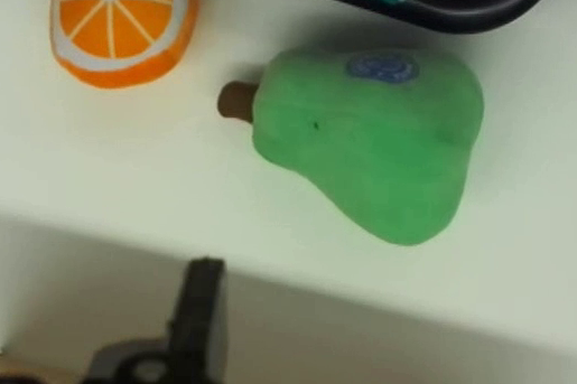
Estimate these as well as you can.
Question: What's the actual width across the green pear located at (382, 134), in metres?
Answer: About 0.078 metres.

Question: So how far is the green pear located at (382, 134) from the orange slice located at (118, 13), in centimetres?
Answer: About 10.3 centimetres.

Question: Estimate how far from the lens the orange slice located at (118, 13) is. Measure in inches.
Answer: About 11.4 inches.

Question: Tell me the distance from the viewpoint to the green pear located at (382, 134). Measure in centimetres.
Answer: About 26.7 centimetres.

